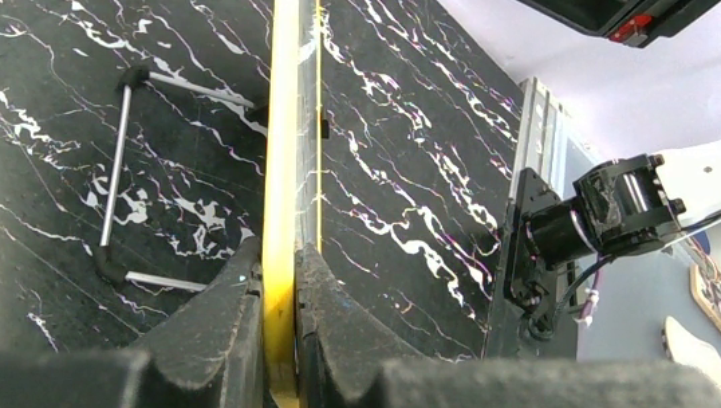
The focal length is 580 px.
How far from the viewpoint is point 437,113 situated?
65.0cm

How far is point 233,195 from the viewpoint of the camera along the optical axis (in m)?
0.410

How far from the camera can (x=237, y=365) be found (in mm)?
73

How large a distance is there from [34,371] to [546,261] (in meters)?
0.661

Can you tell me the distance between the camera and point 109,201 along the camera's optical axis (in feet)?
1.115

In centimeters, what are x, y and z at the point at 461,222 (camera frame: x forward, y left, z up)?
(59.6, -9.9, -1.7)

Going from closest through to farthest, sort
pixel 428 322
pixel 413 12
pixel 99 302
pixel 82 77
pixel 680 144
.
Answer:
1. pixel 99 302
2. pixel 82 77
3. pixel 428 322
4. pixel 413 12
5. pixel 680 144

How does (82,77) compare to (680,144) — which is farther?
(680,144)

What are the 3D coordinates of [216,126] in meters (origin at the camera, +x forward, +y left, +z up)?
(0.424, 0.108, 0.058)

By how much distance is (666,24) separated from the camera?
0.879ft

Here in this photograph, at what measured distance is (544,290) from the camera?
635mm

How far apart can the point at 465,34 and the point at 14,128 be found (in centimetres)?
60.2

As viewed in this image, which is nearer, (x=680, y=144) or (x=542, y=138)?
(x=542, y=138)

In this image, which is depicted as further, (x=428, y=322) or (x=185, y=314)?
(x=428, y=322)

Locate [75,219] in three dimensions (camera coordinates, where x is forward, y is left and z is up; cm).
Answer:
(32.2, 16.7, -0.9)

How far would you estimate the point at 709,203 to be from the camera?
1.778 ft

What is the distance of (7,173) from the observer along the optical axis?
304mm

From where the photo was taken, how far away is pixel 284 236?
0.119 metres

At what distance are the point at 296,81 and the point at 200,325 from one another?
2.68 inches

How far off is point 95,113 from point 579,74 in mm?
683

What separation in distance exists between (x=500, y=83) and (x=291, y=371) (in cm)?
72.7

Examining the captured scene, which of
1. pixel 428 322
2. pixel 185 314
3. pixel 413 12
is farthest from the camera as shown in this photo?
pixel 413 12
